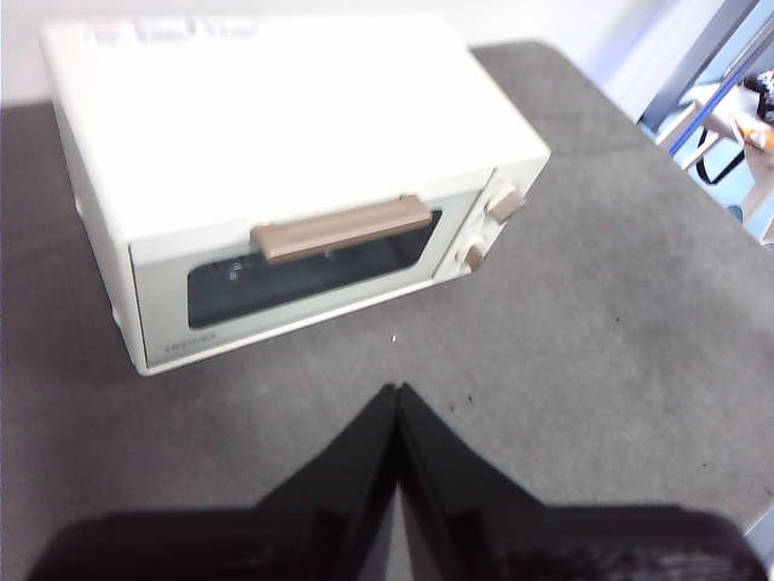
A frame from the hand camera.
[request] For the fingers to point straight at the oven, how much horizontal and vertical travel is needed?
(A) left 66 millimeters, then up 9 millimeters
(B) right 66 millimeters, then up 9 millimeters
[reply] (A)
[request] How far ahead along the tool axis is the oven from the TCP?
(A) 278 millimeters
(B) 602 millimeters
(C) 128 millimeters
[reply] (A)
